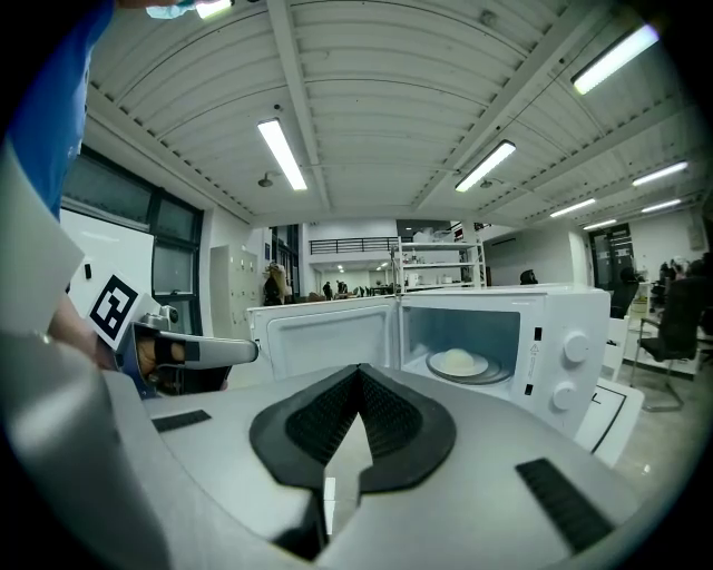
Query: How far does point 390,134 sit from the pale dish at 457,362?
Result: 2.45 m
Query: What's the distance between point 252,149 and point 283,207?
Result: 1.74 m
Query: From the camera, how far is point 334,228?
Result: 4.24 m
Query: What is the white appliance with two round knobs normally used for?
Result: It is a microwave, normally used for heating food.
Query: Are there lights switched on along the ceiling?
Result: Yes, several are lit.
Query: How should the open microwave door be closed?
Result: Swing it shut gently on its hinge.
Query: please estimate depth for the pale dish at 457,362
Result: 0.36 m
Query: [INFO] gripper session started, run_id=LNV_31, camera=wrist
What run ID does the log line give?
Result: LNV_31
